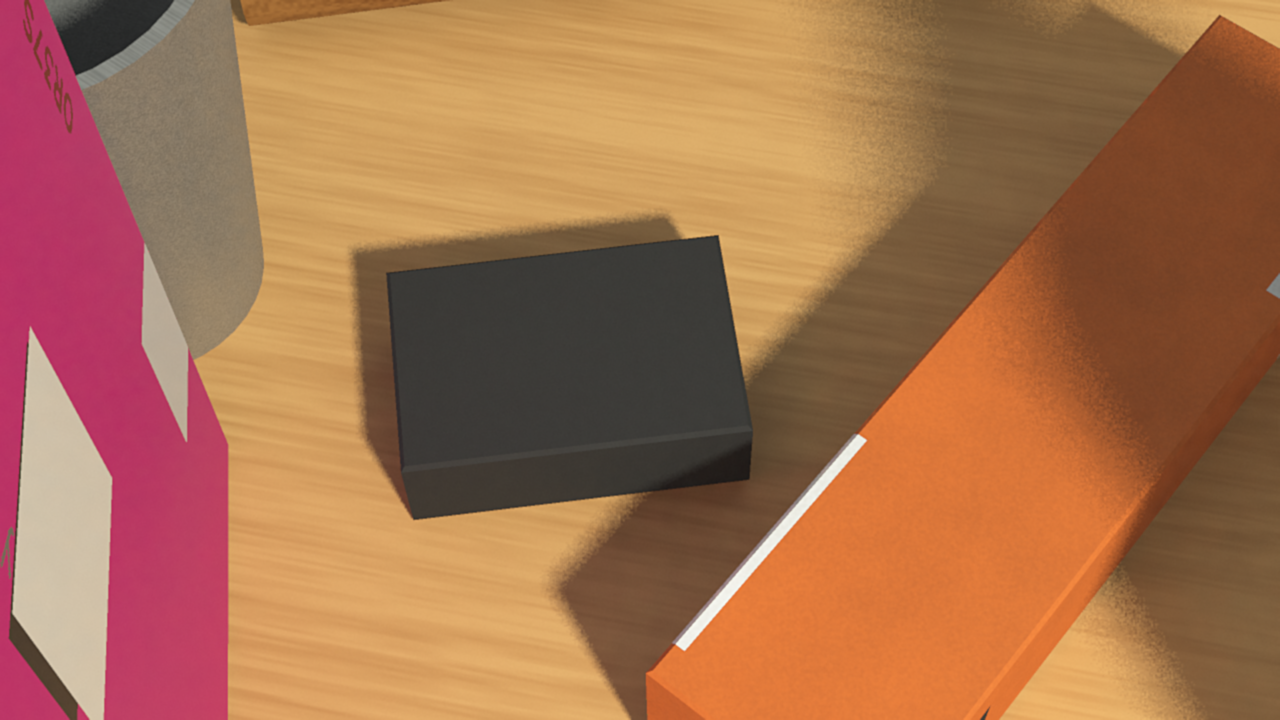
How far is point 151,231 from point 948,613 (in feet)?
0.495

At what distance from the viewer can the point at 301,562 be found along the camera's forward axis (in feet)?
1.219

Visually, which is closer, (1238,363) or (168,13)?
(168,13)

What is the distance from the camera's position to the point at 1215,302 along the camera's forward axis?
0.353 meters

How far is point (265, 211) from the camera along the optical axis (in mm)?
411

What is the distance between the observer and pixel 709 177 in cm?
41.4

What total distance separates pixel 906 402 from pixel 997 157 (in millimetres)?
92

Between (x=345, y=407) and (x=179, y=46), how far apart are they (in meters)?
0.095

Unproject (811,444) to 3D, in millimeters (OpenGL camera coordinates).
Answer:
(33, -16, -382)

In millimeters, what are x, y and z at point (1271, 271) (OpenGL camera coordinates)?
(112, 16, -356)

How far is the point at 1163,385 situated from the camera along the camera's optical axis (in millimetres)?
344

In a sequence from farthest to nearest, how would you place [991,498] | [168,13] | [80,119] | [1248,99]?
[1248,99] → [991,498] → [168,13] → [80,119]

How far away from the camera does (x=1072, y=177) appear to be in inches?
16.24

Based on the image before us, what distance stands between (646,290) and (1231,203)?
0.354 feet

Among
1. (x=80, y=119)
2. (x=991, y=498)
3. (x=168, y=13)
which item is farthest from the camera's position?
(x=991, y=498)

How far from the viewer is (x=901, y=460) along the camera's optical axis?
1.109 ft

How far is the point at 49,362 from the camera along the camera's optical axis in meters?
0.256

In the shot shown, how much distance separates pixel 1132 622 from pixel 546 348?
0.118 m

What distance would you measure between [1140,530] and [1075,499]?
0.120ft

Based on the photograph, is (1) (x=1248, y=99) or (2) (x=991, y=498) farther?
(1) (x=1248, y=99)

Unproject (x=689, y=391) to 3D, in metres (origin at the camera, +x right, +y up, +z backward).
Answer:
(0.009, -0.006, -0.364)

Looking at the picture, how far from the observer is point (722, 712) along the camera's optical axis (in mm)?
316

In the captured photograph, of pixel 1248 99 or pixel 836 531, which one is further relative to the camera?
pixel 1248 99
